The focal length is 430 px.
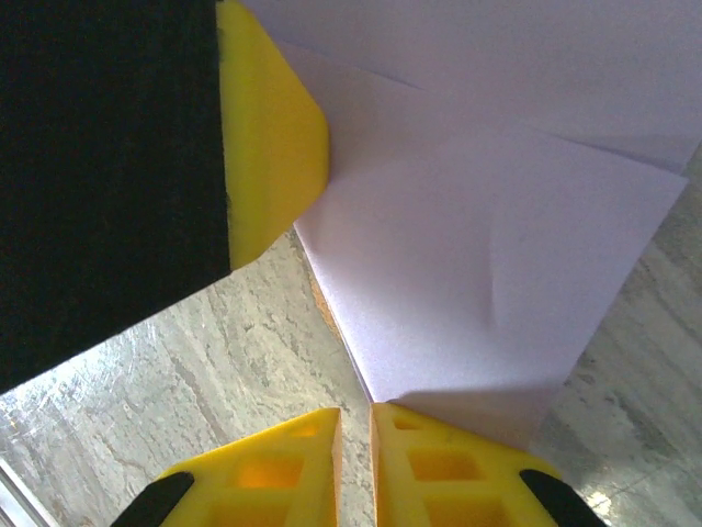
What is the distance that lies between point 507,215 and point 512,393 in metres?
0.035

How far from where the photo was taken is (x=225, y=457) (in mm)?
69

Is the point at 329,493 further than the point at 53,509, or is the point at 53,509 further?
the point at 53,509

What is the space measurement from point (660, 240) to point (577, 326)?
19 mm

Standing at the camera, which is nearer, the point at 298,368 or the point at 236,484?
the point at 236,484

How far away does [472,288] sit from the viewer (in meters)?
0.082

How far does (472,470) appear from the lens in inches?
2.72

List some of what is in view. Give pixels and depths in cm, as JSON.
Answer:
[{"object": "paper", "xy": [483, 253], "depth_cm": 8.0}]

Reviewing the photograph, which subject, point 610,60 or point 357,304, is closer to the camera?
point 610,60

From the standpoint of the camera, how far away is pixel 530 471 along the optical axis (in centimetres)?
6.3

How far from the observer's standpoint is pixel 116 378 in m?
0.146

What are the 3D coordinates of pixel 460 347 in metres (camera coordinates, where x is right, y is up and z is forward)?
(0.022, -0.017, 0.086)

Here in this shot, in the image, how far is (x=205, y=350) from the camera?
0.122m

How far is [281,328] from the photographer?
0.108 m

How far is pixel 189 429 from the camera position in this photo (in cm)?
13.4

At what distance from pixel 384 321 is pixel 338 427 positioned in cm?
2.4

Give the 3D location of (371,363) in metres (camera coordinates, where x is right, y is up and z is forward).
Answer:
(0.004, -0.023, 0.097)

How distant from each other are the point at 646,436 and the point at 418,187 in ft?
0.200
